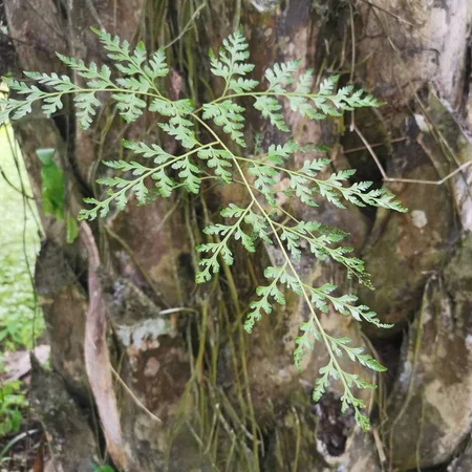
Input: How wide do my fingers need to spread to hold the crevice in bark at (333, 426) (cm)? Leave out the unit.
Output: 4.5
Input: For this image, determine the depth of the crevice in bark at (333, 426). Report lengths in cm. Leave out the unit.
Output: 108.2
